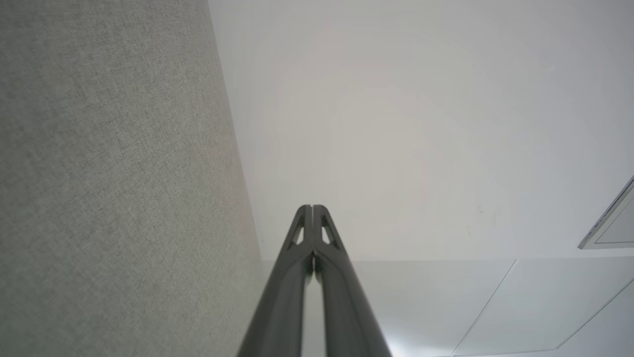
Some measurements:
Input: Depth check: is the point at column 194, row 253 in front of the point at column 166, row 236 from the camera's point of view? Yes or no?
Output: No.
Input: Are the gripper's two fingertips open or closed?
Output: The two fingertips are closed together.
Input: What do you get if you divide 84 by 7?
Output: It's 12.
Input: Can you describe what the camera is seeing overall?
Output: A dark two-fingered gripper points into the view from the bottom edge. A grey, finely textured surface fills the left side, while plain white surfaces take up much of the right. Thin lines cross the pale area at the lower right, and part of a framed panel shows at the right edge.
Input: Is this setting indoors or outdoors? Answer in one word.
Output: Indoors
Input: If you measured from the camera, would the point at column 217, row 91 or the point at column 109, row 188 be closer? Answer in a sentence.
Output: Of the point at column 109, row 188 and the point at column 217, row 91, the one nearer the lens is the point at column 109, row 188.
